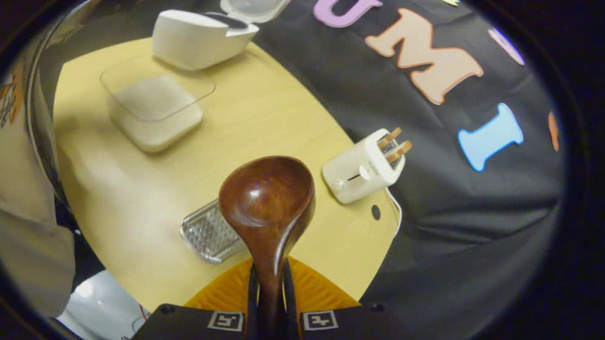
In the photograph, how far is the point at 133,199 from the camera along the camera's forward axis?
8.79 inches

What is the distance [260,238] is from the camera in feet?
0.38

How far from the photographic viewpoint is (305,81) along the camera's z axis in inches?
31.89

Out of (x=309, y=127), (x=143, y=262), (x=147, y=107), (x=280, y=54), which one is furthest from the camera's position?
(x=280, y=54)

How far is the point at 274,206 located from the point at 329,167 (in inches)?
13.92

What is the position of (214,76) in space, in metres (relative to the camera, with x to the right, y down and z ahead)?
(-0.244, -0.317, 0.467)

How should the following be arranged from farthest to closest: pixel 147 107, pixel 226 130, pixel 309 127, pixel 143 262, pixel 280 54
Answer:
pixel 280 54 → pixel 309 127 → pixel 226 130 → pixel 147 107 → pixel 143 262

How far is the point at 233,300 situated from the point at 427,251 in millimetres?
910

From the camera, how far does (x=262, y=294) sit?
88 millimetres

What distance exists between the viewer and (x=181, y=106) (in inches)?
12.97

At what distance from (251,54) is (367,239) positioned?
2.858ft

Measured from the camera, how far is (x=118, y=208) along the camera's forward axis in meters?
0.20

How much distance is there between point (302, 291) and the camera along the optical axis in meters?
0.09

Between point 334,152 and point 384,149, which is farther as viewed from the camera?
point 334,152

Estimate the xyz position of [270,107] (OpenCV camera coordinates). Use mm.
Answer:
(-87, -205, 533)

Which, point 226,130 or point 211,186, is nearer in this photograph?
point 211,186

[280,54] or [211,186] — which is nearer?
[211,186]

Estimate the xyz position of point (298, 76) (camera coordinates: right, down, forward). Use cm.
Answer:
(-0.2, -49.5, 81.8)

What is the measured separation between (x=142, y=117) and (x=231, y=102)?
0.24m

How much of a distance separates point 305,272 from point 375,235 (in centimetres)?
52.5

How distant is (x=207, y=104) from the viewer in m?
0.41

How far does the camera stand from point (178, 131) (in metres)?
0.30

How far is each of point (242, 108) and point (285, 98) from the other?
186 millimetres
